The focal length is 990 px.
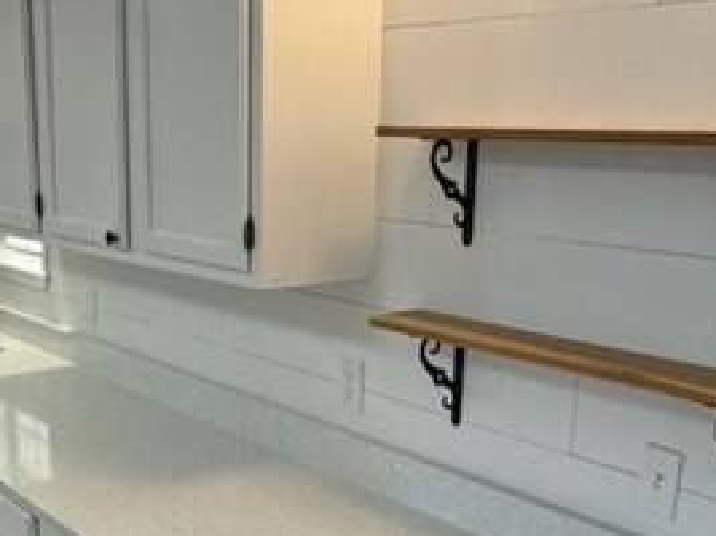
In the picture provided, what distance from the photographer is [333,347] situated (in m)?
2.15

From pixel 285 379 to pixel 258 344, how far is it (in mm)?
124

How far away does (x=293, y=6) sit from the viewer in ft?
6.04

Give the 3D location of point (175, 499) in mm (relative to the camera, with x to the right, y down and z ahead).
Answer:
(-371, 471, 1960)

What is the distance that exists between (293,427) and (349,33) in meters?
0.86

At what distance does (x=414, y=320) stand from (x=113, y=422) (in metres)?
1.03

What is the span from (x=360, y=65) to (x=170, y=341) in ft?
3.43

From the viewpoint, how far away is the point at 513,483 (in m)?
1.79

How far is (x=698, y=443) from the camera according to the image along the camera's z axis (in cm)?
153

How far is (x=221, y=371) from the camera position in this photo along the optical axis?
2484 millimetres

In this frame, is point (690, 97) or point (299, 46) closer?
point (690, 97)

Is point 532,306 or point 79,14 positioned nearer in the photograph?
point 532,306

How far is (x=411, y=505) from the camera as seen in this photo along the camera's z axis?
1.95 meters

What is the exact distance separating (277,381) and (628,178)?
101 cm

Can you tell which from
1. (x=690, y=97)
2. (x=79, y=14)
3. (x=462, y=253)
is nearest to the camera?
(x=690, y=97)

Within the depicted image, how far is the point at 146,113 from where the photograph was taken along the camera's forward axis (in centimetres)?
212

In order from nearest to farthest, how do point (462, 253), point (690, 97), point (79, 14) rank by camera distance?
point (690, 97)
point (462, 253)
point (79, 14)

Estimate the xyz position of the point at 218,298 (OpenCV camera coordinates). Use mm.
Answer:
(-352, 80, 2475)

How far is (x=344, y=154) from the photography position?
77.0 inches

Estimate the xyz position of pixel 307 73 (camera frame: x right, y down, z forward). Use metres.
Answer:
(-0.10, -0.35, 1.88)

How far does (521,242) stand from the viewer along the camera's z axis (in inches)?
69.1

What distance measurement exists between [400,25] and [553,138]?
0.49m
